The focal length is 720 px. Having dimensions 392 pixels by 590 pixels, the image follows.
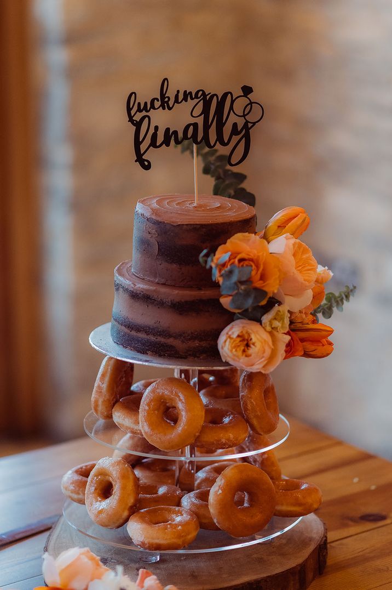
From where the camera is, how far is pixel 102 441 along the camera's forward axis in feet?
3.92

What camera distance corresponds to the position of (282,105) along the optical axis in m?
2.29

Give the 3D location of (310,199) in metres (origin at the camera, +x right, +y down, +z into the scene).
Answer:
(0.35, -0.29, 2.23)

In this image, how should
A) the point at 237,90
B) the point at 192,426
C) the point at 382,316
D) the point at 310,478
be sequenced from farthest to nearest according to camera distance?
the point at 237,90, the point at 382,316, the point at 310,478, the point at 192,426

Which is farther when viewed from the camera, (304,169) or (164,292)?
(304,169)

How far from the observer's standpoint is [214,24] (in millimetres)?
2342

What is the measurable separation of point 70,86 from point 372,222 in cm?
96

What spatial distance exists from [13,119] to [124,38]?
0.42 m

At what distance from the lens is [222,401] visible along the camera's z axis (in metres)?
1.22

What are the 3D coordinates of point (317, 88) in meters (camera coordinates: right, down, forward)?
(0.36, -0.61, 2.15)

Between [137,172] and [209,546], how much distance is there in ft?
4.68

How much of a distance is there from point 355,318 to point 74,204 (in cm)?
91

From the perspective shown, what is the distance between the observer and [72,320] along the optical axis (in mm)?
2307

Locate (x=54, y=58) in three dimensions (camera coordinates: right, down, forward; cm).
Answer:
(-42, -70, 213)

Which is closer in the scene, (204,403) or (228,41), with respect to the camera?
(204,403)

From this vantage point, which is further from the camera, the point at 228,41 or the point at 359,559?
the point at 228,41

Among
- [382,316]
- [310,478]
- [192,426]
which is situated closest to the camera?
[192,426]

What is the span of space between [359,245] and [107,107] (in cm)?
86

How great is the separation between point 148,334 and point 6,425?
1.55 metres

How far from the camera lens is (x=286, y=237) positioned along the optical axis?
1089 mm

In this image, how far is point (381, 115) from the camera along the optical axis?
1.97 meters

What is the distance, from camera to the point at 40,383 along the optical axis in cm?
246

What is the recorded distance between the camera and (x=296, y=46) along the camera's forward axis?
220 centimetres
